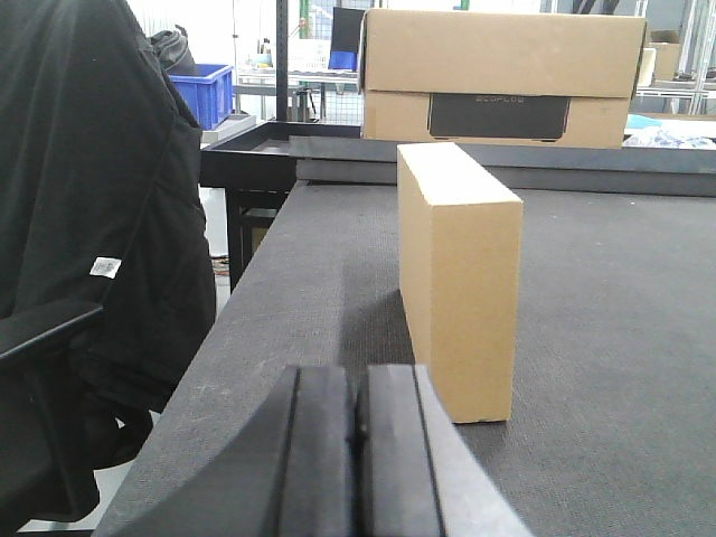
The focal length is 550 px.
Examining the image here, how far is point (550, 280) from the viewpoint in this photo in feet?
1.975

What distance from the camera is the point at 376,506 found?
0.236 feet

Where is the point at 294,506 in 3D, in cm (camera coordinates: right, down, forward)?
(-0.6, 3.3, 7.1)

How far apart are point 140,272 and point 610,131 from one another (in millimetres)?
824

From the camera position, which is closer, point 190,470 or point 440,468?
point 440,468

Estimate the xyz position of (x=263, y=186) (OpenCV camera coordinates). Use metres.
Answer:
(-0.205, -0.152, 1.421)

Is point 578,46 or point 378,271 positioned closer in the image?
point 378,271

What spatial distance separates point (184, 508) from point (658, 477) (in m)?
0.338

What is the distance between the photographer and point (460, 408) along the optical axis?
35.3 centimetres

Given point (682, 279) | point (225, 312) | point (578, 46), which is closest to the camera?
point (225, 312)

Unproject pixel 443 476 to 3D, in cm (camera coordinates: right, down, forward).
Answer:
(1.4, 3.2, 7.7)

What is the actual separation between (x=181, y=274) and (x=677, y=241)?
28.16 inches

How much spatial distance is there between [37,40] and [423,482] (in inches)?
39.26

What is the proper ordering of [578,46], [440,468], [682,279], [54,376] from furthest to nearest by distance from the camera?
[578,46] > [54,376] > [682,279] > [440,468]

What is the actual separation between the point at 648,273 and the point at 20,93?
928 millimetres

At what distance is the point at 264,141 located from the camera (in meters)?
1.794

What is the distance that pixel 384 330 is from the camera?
48.4 centimetres

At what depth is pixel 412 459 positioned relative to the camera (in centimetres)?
8.1

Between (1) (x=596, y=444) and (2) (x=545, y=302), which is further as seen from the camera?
(2) (x=545, y=302)

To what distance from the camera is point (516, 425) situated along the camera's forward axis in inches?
14.26

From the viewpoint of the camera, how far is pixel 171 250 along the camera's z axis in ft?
2.846

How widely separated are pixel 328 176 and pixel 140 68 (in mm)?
350

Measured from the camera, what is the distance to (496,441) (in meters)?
0.348
